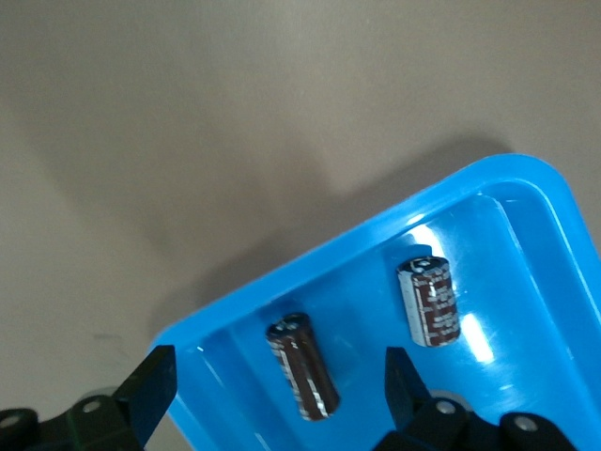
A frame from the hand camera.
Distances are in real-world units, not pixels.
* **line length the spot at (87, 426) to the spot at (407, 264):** 17.4 centimeters
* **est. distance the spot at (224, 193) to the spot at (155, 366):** 11.8 centimeters
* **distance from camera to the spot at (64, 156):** 22.4 centimeters
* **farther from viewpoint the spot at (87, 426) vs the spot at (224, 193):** the spot at (224, 193)
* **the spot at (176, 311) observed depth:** 24.4 centimeters
